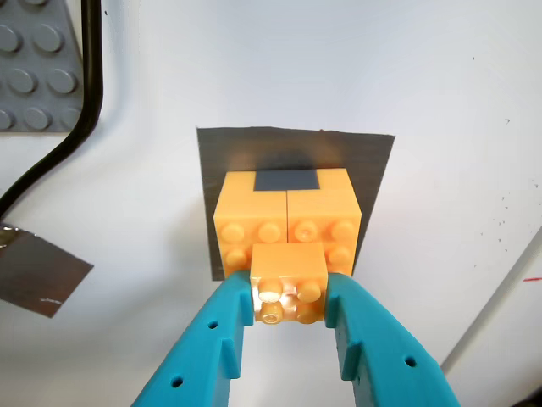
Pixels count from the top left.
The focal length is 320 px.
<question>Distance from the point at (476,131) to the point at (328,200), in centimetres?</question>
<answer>Approx. 4.3 cm</answer>
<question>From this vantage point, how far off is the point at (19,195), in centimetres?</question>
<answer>Approx. 7.6 cm</answer>
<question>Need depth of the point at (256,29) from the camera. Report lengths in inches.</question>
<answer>Approx. 2.5 in</answer>
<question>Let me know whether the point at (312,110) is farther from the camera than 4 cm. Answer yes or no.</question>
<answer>Yes</answer>
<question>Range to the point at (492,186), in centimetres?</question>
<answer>Approx. 9.1 cm</answer>
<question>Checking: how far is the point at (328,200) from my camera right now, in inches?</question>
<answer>Approx. 2.8 in</answer>
